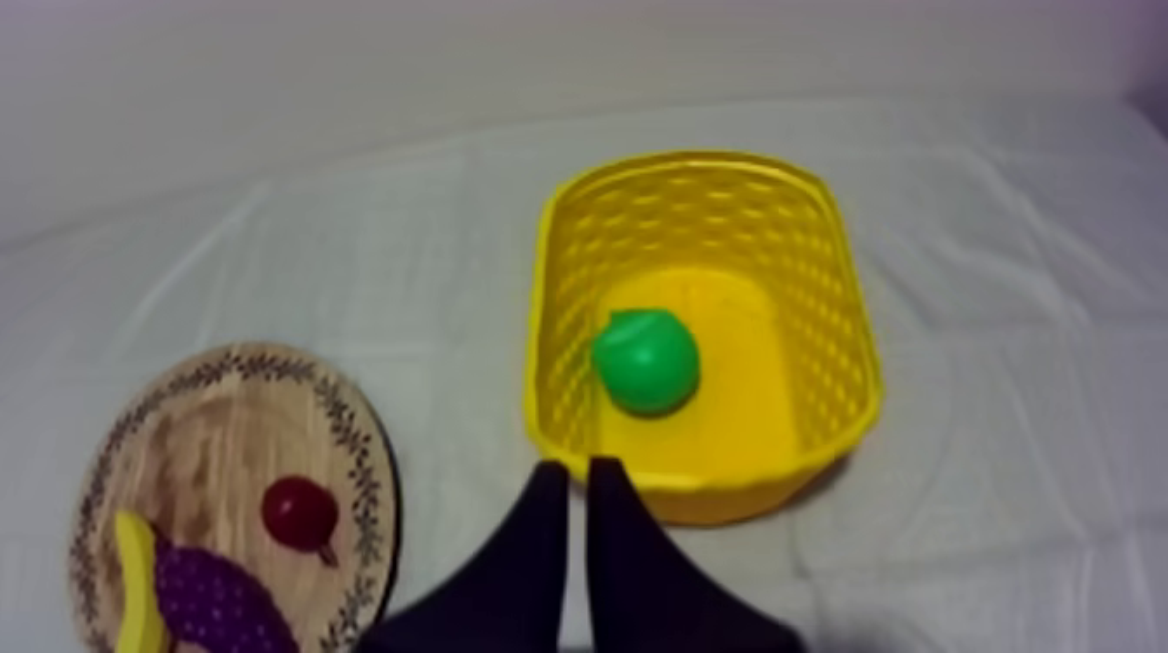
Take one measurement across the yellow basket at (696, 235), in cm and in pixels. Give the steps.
Actual span: about 17.7 cm
Opposite edges: (529, 338), (871, 338)
Apparent span = 871 - 529 = 342 px
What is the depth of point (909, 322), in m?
0.445
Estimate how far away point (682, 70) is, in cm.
56.6
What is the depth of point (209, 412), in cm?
45.4
